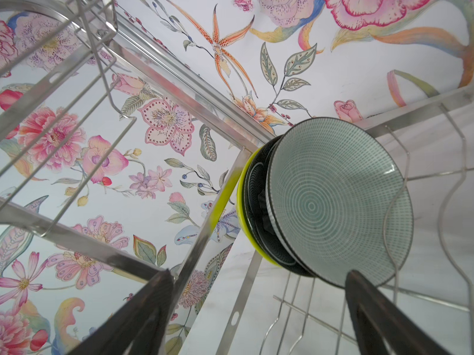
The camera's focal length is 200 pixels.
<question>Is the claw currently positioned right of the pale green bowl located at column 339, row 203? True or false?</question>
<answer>false</answer>
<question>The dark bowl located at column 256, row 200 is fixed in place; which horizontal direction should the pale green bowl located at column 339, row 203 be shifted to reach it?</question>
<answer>left</answer>
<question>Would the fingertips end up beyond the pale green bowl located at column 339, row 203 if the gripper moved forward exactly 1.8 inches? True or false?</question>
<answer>false</answer>
